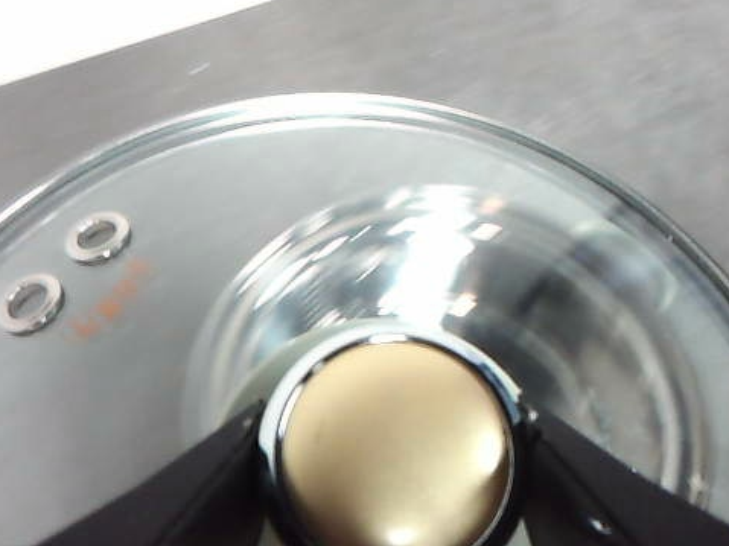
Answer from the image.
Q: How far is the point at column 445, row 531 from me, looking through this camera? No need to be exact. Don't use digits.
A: ten centimetres
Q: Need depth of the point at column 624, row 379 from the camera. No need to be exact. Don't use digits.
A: twenty centimetres
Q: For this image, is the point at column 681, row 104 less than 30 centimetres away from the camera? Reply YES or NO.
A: NO
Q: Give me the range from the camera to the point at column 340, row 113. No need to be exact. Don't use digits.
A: twenty-four centimetres
